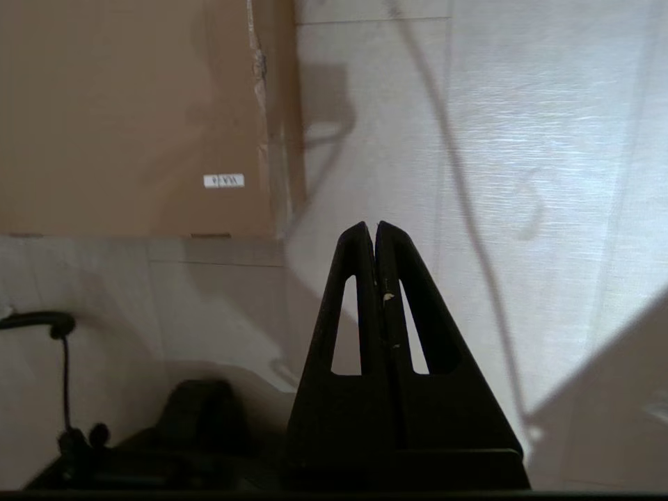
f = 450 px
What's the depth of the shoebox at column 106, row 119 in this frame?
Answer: 412 mm
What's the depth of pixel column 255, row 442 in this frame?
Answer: 715 mm
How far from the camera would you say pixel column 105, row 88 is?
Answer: 401 mm
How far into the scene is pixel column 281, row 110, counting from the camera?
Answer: 434 mm
